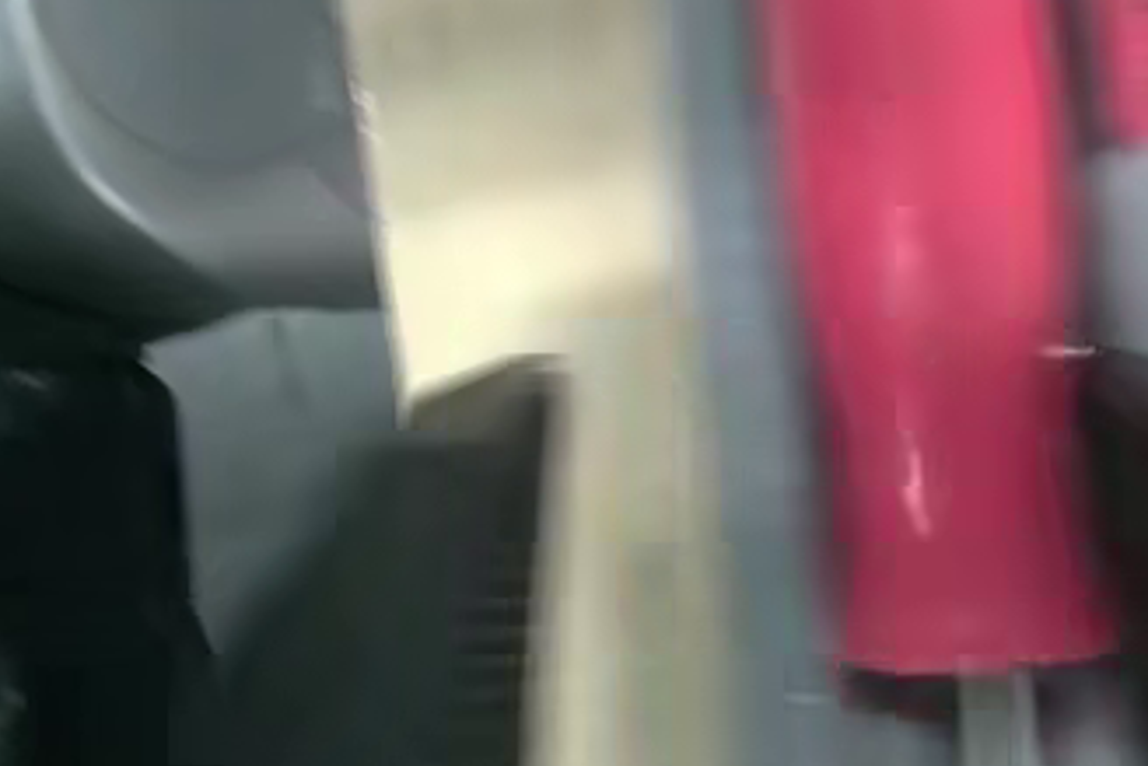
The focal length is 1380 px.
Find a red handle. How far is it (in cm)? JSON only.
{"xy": [901, 124], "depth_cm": 10.3}
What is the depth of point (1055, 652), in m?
0.098
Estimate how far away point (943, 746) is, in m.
0.103
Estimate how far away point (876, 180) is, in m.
0.103
